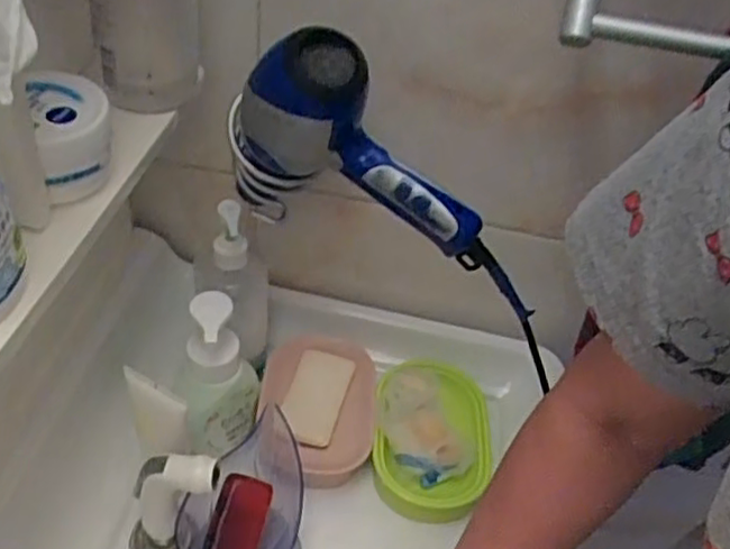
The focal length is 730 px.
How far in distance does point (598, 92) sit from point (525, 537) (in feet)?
1.158

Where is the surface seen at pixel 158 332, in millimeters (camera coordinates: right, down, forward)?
(-201, 57, 712)

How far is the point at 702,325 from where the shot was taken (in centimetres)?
32.8

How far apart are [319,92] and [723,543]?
13.80 inches

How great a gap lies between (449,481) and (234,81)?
50.7cm

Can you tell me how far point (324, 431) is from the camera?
2.233 feet

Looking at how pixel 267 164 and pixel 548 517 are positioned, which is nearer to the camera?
pixel 548 517

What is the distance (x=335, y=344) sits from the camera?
2.472 feet

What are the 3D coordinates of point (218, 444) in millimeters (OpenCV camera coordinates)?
(-131, 152, 656)

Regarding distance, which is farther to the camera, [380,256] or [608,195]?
[380,256]

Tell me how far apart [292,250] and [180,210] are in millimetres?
122

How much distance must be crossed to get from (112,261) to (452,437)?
360mm

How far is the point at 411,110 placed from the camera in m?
0.596

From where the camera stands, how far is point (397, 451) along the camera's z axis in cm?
65.6

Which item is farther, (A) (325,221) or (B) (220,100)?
(A) (325,221)

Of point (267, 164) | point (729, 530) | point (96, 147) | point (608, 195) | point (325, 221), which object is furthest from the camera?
point (325, 221)

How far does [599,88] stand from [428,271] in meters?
0.249

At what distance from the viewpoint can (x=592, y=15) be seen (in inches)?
16.82

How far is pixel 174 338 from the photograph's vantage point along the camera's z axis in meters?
0.727

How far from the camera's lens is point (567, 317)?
0.720 m

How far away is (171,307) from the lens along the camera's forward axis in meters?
0.741

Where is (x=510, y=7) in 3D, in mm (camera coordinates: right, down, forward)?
(107, -198, 543)

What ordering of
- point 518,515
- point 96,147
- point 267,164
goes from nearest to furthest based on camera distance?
point 96,147, point 518,515, point 267,164
